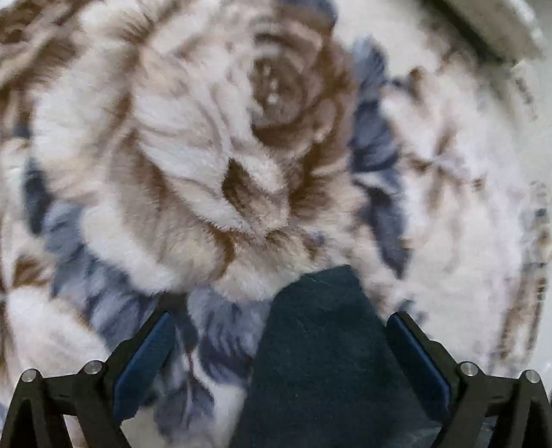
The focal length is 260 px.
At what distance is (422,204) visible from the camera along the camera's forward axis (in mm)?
156

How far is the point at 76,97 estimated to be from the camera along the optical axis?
91 mm

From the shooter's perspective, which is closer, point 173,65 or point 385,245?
point 173,65

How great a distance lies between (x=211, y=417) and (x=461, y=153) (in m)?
0.261

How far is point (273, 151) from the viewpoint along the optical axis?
123 millimetres

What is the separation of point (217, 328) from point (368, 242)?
0.091m

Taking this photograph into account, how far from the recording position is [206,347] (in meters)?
0.111

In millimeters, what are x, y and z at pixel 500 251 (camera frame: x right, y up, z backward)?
(238, -26, -201)

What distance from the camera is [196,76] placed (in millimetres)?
111

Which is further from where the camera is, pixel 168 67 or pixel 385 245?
pixel 385 245

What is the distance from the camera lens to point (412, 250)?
152 millimetres

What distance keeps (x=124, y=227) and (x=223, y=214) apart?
4.6cm

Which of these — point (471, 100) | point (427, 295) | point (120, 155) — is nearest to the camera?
point (120, 155)

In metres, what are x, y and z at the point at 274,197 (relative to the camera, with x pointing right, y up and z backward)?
(-0.001, 0.013, -0.124)

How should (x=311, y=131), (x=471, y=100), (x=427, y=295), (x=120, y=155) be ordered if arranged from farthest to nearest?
1. (x=471, y=100)
2. (x=427, y=295)
3. (x=311, y=131)
4. (x=120, y=155)

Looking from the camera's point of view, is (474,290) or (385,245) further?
(474,290)

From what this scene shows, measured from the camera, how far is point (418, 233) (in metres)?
0.154

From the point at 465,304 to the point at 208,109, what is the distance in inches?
9.41

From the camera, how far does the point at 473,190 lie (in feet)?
0.593

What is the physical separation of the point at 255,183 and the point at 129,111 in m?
0.071

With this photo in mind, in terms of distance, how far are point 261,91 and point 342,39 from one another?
0.079m

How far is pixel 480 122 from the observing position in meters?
0.195

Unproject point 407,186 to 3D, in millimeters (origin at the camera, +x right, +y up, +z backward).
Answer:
(84, 24, -151)
